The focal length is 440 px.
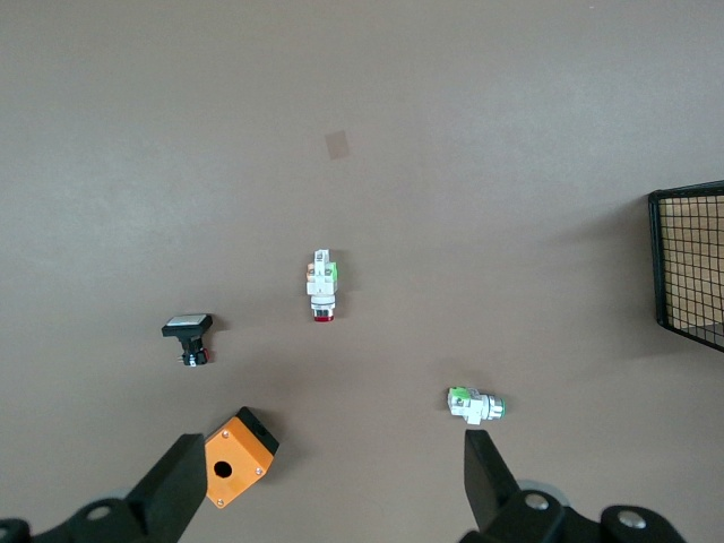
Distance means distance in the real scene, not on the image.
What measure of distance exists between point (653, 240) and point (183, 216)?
553 mm

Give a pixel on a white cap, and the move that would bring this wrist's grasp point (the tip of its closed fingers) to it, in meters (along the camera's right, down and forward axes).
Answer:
(188, 336), offset (-0.199, 0.009, 0.352)

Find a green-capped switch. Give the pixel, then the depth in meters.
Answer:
(475,404), 0.507 meters

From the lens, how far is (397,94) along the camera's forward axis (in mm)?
493

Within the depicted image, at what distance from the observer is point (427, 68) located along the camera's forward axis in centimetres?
48.7

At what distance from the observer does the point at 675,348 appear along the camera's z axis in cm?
52.0

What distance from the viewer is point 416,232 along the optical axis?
0.516 metres

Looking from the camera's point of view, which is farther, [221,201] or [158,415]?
[158,415]

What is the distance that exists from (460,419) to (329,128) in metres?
0.387

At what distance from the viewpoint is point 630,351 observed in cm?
52.4

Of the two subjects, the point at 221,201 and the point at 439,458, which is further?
the point at 439,458

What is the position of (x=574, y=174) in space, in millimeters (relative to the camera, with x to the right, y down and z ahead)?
(237, -116, 496)

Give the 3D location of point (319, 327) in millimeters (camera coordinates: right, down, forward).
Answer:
(-57, 63, 540)

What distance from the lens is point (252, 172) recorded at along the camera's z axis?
1.691ft

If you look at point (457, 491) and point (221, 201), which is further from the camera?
point (457, 491)

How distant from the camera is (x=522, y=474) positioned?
55.6cm

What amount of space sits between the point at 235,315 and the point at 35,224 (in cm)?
27.4

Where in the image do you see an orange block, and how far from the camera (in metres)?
(238,457), 0.502 metres

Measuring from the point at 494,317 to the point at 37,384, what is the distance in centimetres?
59.7

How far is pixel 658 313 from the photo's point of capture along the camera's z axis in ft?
1.675
